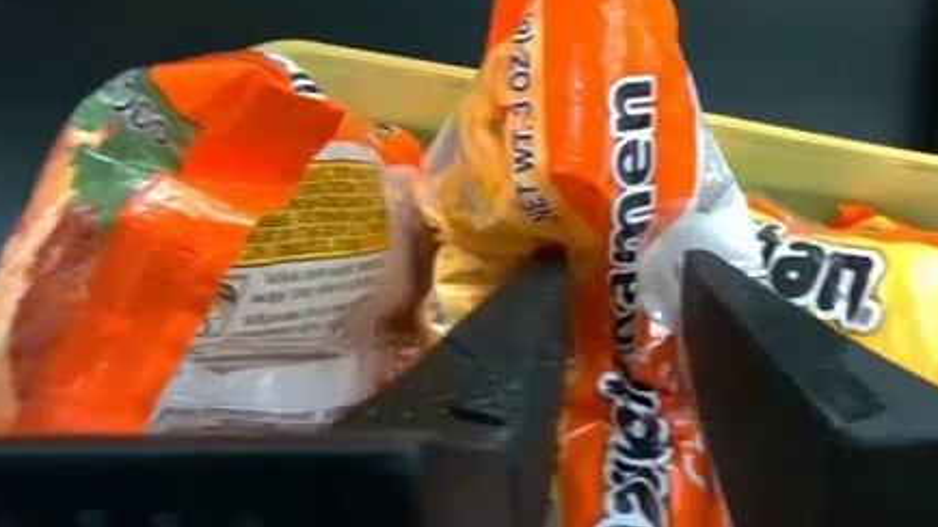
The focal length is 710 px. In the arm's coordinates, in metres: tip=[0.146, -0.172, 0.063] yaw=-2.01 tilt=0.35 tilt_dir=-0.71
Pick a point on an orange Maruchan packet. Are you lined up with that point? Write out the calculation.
Orange Maruchan packet: pixel (932, 294)
Where the gripper would land: (639, 287)
Error right in the image ≈ 0.047 m
Error up in the image ≈ -0.001 m
Image right, in the arm's axes = (cos(yaw), sin(yaw)) = (cos(-2.01), sin(-2.01)) = (-0.425, -0.905)
Image up, in the arm's axes = (-sin(yaw), cos(yaw)) = (0.905, -0.425)
Move = error right × image right + error up × image up = 0.047 × (-0.425, -0.905) + (-0.001) × (0.905, -0.425) = (-0.021, -0.042) m
New position = tip + move = (0.146, -0.172) + (-0.021, -0.042) = (0.125, -0.214) m
Distance to move = √((-0.021)² + (-0.042)²) = 0.047 m
Lined up (within 0.02 m)? 0.047 ≥ 0.02, so no
